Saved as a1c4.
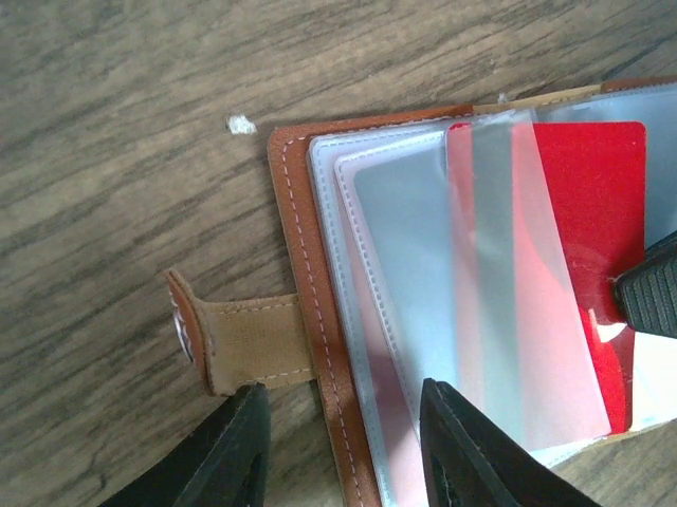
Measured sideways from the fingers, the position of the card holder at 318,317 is 0.7 centimetres left.
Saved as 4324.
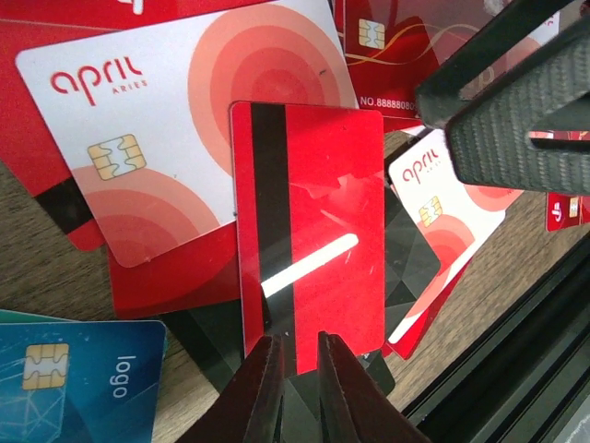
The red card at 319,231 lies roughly 4.0 centimetres from the fingertips.
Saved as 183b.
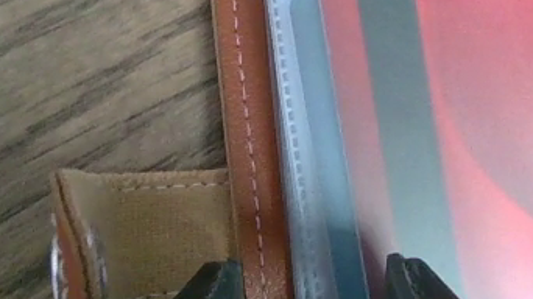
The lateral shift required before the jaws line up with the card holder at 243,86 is 1.2 centimetres left.
